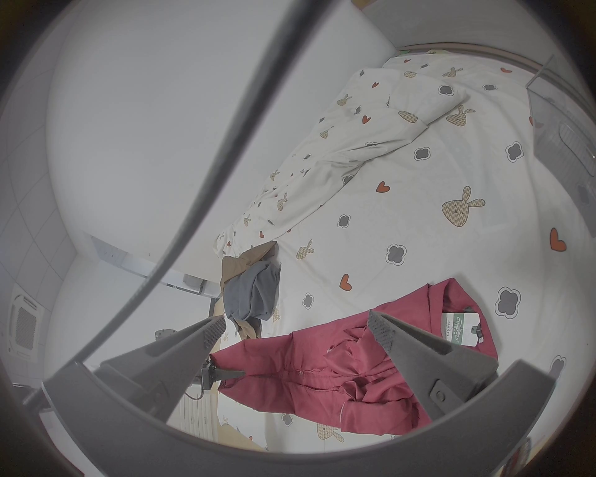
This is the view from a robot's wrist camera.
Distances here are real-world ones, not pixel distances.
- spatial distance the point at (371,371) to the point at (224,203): 130.5 centimeters.
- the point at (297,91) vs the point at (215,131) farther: The point at (215,131).
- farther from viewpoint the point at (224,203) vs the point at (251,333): The point at (224,203).
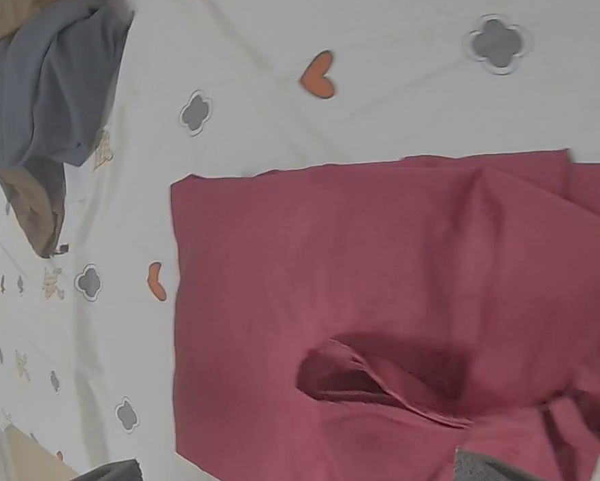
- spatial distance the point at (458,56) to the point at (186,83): 27.1 centimeters.
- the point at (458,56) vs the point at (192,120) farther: The point at (192,120).
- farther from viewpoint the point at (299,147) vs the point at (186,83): The point at (186,83).
